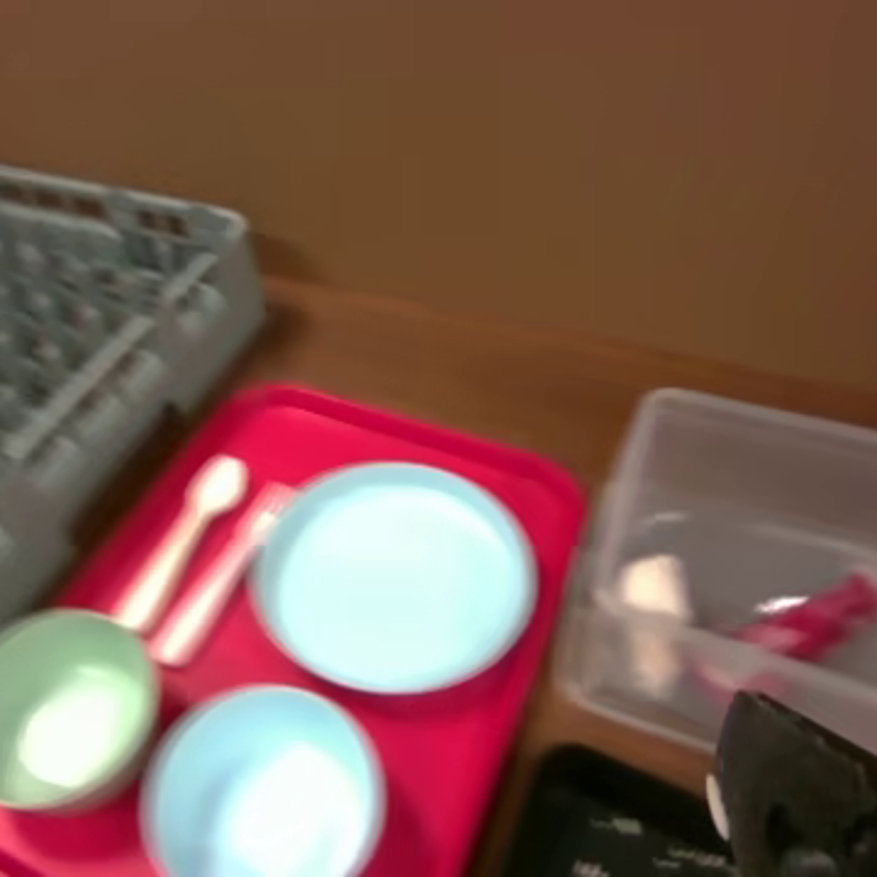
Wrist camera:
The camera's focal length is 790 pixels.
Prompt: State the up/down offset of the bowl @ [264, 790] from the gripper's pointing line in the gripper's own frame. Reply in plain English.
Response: The TCP, moving up or down in the tool frame to center on the bowl @ [264, 790], needs to go 11.5 in down.

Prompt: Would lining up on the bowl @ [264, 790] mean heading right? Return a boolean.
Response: false

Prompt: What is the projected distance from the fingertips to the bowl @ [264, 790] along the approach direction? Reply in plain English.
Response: The gripper's remaining advance to be level with the bowl @ [264, 790] is 9.7 in.

